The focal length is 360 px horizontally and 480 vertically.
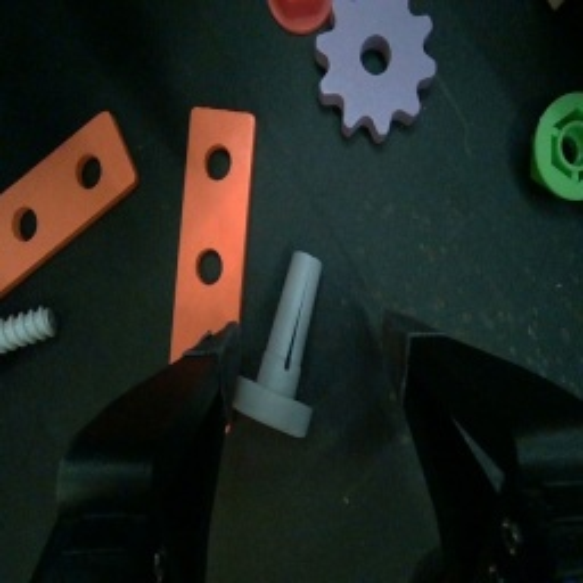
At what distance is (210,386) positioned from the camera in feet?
0.357

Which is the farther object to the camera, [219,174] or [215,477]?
[219,174]

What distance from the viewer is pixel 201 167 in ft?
0.546

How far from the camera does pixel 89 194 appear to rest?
16.9cm

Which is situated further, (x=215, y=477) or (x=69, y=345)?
(x=69, y=345)

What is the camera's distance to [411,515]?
0.533 feet

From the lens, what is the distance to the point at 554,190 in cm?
15.0

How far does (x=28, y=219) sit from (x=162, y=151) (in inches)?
2.83

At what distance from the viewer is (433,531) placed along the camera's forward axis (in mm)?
162

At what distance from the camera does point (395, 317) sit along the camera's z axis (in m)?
0.136

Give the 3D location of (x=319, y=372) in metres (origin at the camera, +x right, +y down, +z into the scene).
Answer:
(0.013, 0.025, 0.166)

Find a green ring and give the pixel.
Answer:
(556, 140)

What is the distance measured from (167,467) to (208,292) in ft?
0.303

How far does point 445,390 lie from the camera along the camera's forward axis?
0.097 m

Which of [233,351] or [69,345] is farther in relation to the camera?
[69,345]

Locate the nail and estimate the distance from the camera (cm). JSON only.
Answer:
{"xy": [285, 345], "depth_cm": 14.9}

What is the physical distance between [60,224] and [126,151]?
4.1 cm

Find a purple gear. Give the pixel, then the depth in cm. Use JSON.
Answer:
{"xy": [376, 58], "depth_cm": 16.7}

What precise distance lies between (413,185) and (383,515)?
0.115 m

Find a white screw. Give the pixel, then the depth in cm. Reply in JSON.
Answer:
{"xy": [26, 326], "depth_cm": 16.4}

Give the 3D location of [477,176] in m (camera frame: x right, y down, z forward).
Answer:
(0.085, -0.042, 0.163)
